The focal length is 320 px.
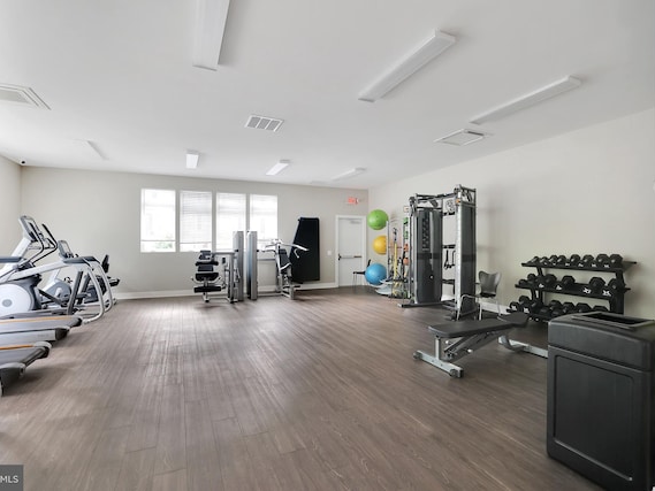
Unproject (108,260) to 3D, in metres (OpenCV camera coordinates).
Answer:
(-4.78, 0.32, 6.83)

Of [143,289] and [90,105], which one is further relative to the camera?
[143,289]

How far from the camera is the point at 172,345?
3.87m

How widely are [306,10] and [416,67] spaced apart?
1.14 metres

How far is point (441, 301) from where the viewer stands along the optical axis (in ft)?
19.9

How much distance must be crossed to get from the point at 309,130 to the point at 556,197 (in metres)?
3.82

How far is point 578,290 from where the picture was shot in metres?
4.48

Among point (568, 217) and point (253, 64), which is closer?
point (253, 64)

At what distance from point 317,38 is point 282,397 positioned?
113 inches

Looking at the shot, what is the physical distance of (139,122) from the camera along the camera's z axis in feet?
13.6

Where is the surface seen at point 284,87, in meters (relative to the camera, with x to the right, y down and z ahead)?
(-0.44, -1.62, 3.30)

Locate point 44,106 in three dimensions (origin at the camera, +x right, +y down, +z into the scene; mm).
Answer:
(-3308, -1627, 3616)

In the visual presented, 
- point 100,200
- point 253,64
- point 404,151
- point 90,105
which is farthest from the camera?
point 100,200

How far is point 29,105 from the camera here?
3.59 metres

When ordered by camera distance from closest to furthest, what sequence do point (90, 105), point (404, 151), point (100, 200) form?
point (90, 105), point (404, 151), point (100, 200)

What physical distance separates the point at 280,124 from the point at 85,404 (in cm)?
363

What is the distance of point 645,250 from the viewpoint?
410cm

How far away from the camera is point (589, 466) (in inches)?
68.0

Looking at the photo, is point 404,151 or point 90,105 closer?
point 90,105

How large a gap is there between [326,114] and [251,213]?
4.75m

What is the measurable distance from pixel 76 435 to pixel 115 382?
2.75 ft

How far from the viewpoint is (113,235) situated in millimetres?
6985

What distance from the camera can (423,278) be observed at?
19.5 feet
